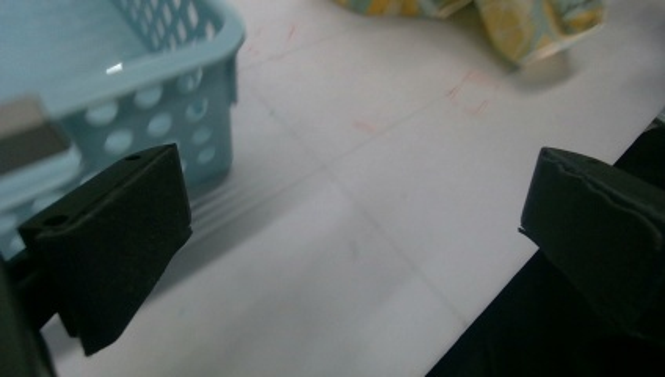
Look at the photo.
> What's the distance to the cloth @ (534, 30) from the camera position? (in cm)
24.6 cm.
> Which one is more in the foreground, the spot at (353, 179) or the spot at (571, 96)?
The spot at (353, 179).
> Quick one: how much further out is the spot at (229, 162) than the spot at (356, 322)? (in cm)
2.8 cm.
> Which one's further back, the spot at (110, 336) or the spot at (104, 25)?
The spot at (104, 25).
> Report the depth value at the spot at (214, 292). (in cm)
15.0 cm.
> how far between the spot at (353, 179) and the cloth @ (534, 30)
(in cm)
18.2 cm.
